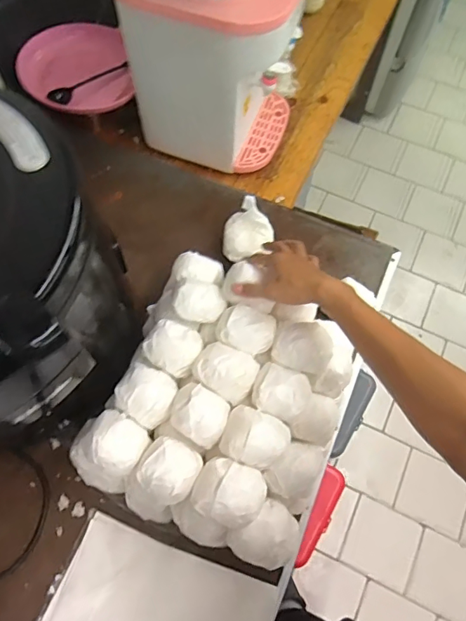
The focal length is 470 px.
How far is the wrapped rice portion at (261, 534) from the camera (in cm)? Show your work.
Opposite edges: (239, 559), (291, 514)
Physical size ≈ 9.2 cm
Apparent size = √((291 - 239)² + (559 - 514)²) = 69 px
Distance = focal length × physical size / apparent size = 470 × 9.2 / 69 = 62.7 cm
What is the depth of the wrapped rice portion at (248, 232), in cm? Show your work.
Opposite edges: (246, 194), (246, 258)
Physical size ≈ 11.0 cm
Apparent size = 258 - 194 = 64 px
Distance = focal length × physical size / apparent size = 470 × 11.0 / 64 = 80.8 cm
